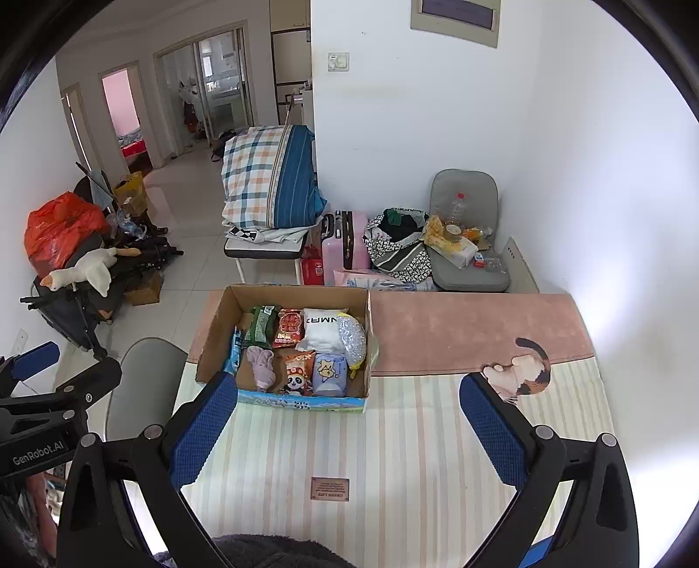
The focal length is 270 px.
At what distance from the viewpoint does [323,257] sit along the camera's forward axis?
125.3cm

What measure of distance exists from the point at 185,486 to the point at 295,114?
284.8cm

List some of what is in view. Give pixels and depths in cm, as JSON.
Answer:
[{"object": "pink runner", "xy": [472, 328], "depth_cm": 64.3}, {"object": "cat-shaped mat", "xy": [524, 367], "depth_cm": 56.4}]

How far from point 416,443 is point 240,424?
0.37 metres

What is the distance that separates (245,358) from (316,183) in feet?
3.19

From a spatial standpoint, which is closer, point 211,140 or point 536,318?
point 536,318

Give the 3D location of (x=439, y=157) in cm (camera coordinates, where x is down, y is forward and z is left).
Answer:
(-65.4, 109.9, -43.5)

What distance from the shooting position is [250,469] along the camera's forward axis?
0.43m

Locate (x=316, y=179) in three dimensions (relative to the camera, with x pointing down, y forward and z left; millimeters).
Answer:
(-581, 1249, 156)

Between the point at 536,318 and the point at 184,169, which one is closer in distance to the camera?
the point at 536,318

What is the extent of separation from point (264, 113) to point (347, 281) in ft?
10.71

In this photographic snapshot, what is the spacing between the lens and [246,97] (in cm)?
288.0

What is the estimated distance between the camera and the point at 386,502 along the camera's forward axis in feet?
1.31

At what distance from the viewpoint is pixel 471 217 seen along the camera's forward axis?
1.21 metres

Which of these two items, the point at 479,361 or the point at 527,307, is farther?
the point at 527,307

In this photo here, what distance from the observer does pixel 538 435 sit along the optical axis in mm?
62

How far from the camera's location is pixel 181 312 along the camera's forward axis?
152.3 cm

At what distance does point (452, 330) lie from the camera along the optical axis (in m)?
0.64
